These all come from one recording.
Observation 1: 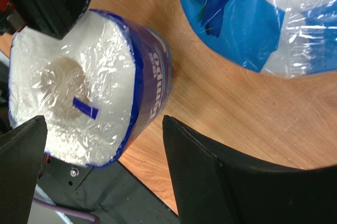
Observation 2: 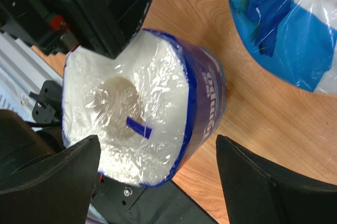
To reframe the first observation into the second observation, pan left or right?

left

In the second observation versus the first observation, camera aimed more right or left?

left

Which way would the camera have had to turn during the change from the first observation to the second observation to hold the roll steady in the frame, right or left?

right

